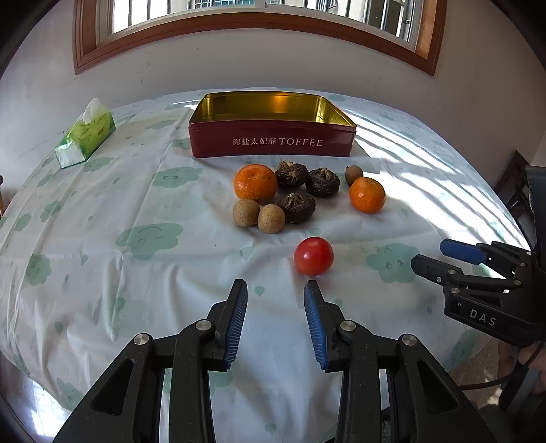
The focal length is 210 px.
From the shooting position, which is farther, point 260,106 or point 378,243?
point 260,106

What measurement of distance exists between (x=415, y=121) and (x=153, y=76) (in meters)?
0.971

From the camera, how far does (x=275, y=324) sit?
0.133 m

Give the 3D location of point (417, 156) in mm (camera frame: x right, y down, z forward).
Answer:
(303, -142, 351)

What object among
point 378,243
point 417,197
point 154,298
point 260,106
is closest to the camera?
point 154,298

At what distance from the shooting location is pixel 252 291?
0.148 m

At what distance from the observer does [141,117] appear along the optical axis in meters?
0.396

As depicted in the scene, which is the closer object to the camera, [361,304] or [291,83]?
[361,304]

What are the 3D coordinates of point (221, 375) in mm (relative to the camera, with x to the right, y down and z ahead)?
(-33, 99, 105)

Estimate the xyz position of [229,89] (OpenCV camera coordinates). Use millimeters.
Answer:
(-129, -392, 525)

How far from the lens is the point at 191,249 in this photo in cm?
16.9

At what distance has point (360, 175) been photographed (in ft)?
0.768

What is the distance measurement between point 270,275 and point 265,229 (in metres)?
0.040

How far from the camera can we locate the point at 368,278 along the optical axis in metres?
0.162

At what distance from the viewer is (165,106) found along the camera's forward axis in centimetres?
44.2

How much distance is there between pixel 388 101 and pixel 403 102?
0.294ft

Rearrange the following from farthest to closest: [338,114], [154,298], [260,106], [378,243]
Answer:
[260,106] → [338,114] → [378,243] → [154,298]

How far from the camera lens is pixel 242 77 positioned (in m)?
0.618

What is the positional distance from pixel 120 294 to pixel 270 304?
0.411ft

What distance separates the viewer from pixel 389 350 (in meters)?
0.060

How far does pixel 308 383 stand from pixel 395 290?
10.9 cm

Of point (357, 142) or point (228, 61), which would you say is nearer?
point (357, 142)

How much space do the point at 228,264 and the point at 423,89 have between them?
109.5cm
